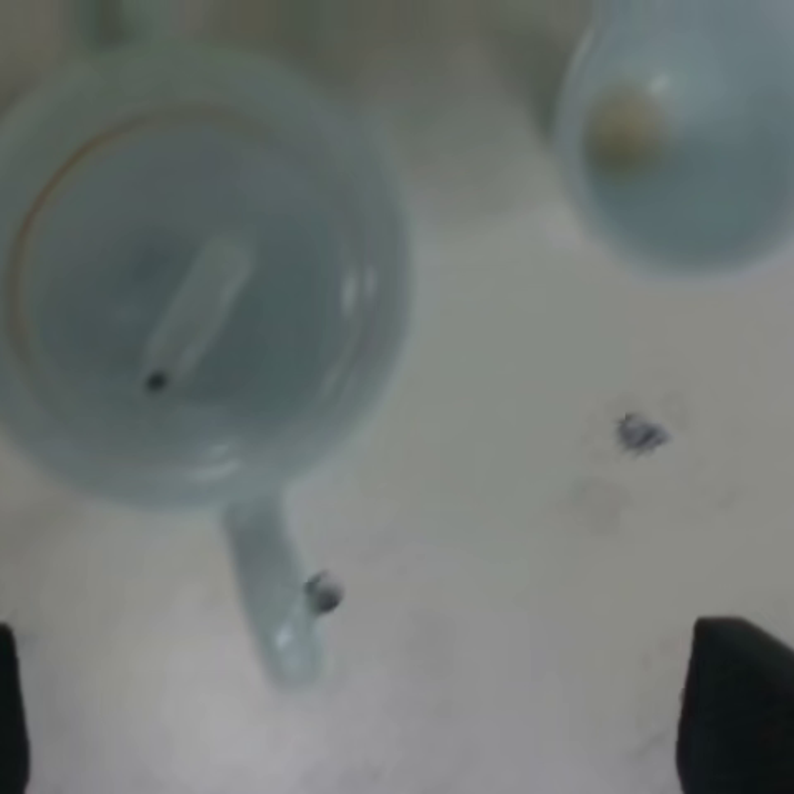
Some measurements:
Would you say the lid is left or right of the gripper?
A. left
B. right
A
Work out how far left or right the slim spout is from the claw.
left 1.4 centimetres
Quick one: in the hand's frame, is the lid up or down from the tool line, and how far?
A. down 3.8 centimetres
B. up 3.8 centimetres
B
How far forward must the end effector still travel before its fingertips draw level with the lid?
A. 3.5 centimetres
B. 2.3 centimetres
B
